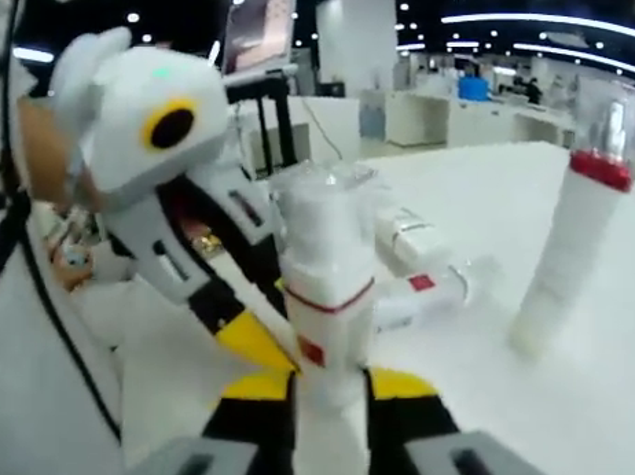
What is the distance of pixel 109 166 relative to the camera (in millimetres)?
97

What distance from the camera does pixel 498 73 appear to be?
139.45 inches

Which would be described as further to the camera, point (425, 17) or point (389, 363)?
point (425, 17)

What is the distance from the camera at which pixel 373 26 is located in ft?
10.962

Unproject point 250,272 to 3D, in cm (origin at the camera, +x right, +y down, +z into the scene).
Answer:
(-3.8, 2.0, 15.9)

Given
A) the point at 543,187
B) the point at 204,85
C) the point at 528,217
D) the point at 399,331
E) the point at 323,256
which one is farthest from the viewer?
the point at 543,187

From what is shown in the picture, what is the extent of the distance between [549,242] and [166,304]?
28.2 centimetres

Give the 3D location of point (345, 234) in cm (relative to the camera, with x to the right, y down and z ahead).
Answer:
(0.8, -0.1, 8.0)

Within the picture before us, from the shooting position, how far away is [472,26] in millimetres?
3666

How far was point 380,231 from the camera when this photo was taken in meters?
0.263

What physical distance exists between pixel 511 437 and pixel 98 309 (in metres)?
0.341

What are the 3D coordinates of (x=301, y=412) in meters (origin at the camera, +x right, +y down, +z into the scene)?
(-0.010, 0.095, 0.136)

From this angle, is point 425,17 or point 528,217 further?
point 425,17

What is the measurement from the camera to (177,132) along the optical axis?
0.110 m

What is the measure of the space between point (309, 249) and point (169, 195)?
11.3cm

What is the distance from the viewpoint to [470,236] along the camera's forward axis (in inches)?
10.61

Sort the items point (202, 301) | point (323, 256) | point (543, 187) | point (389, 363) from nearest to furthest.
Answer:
point (323, 256) < point (202, 301) < point (389, 363) < point (543, 187)

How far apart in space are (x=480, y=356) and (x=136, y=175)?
0.704 feet

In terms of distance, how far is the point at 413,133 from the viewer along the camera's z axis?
3.244 meters

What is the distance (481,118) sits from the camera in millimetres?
2141

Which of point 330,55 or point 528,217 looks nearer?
point 528,217

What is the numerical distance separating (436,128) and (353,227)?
3.678m

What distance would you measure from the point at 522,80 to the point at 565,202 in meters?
5.315
